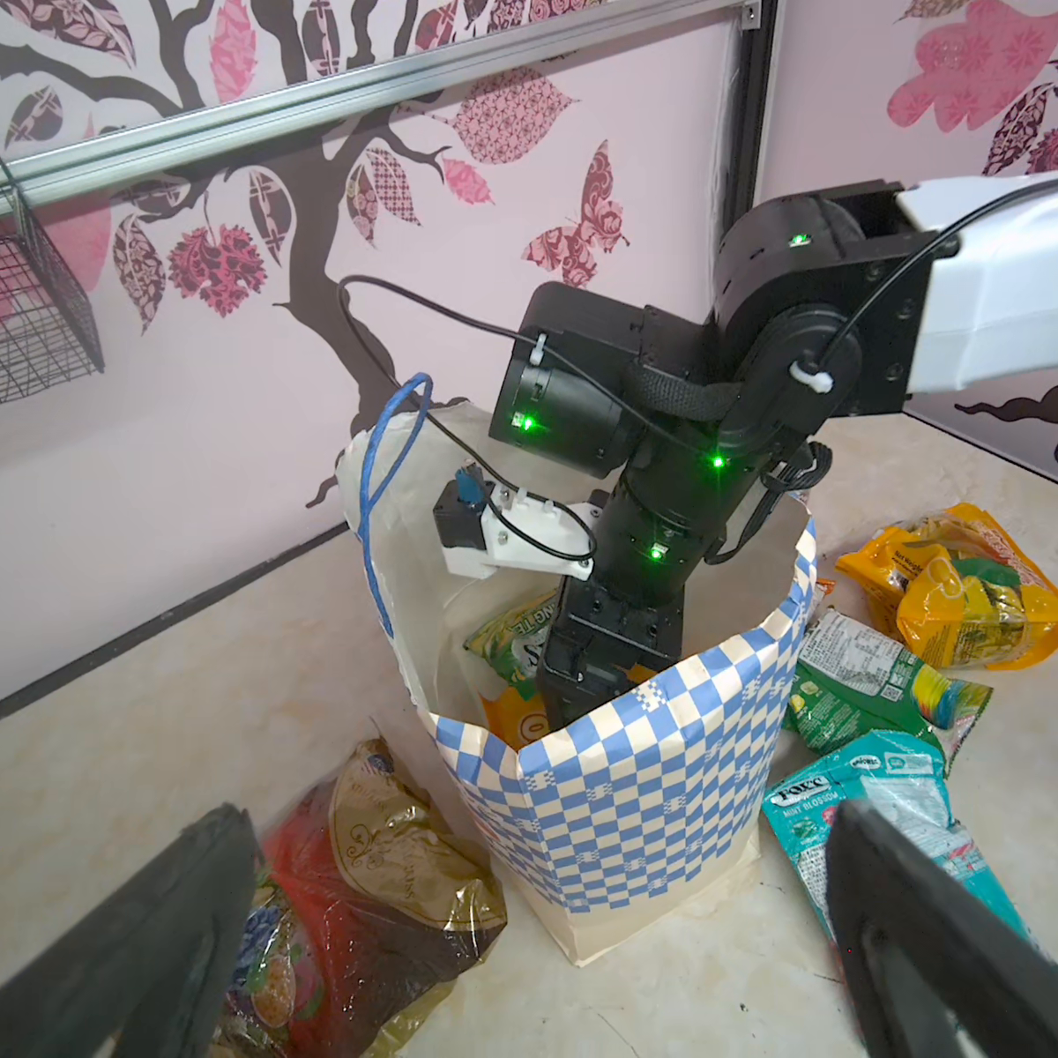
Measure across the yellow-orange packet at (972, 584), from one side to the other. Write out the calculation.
Physical span ≈ 13.2 cm
Edges: (907, 645), (1015, 545)
Span in pixels = √((1015 - 907)² + (645 - 545)²) = 147 px
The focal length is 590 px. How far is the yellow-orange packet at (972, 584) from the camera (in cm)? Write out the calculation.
Distance from the camera = focal length × physical span / span in pixels = 590 × 13.2 / 147 = 53.0 cm
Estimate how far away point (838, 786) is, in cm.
43.1
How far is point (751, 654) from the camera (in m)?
0.267
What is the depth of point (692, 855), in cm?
33.4
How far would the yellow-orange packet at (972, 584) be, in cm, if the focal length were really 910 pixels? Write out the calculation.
Distance from the camera = focal length × physical span / span in pixels = 910 × 13.2 / 147 = 81.7 cm
